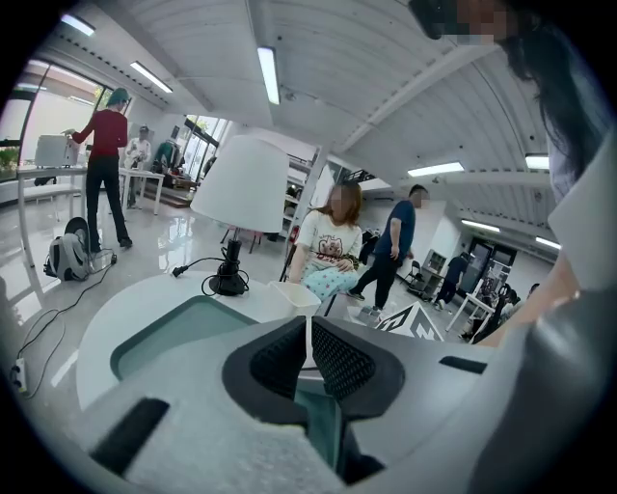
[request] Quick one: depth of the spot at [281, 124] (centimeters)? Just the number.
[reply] 305.7
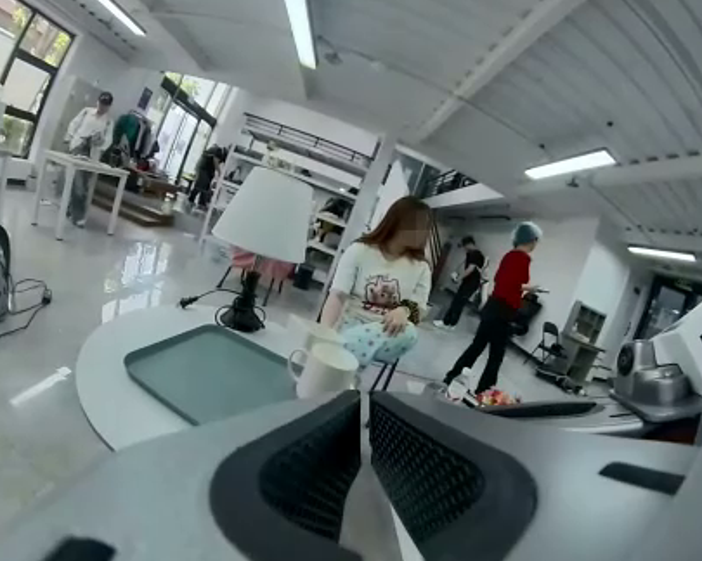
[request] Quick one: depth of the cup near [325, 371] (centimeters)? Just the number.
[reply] 39.4
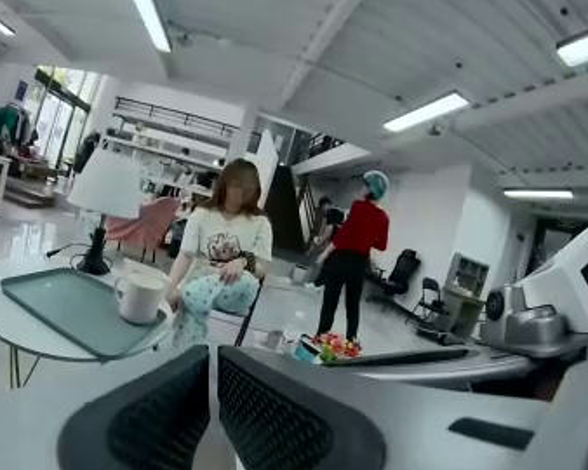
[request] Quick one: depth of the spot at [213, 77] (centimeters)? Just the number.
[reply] 362.6
